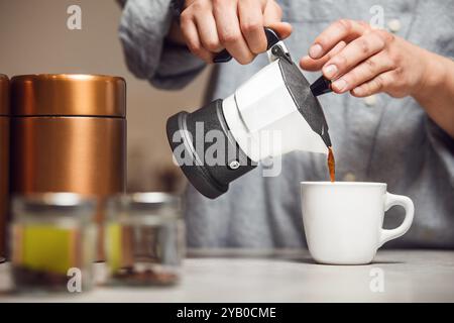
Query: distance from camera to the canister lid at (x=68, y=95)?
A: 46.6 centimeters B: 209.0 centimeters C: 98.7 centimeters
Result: C
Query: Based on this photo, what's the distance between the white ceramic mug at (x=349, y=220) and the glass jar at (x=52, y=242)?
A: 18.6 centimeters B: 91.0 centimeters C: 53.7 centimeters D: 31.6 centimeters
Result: D
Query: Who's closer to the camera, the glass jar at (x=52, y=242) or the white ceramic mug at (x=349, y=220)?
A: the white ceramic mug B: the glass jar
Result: B
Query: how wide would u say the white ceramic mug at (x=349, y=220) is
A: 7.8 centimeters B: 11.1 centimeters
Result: A
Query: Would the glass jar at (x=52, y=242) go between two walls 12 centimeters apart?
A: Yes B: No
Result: A
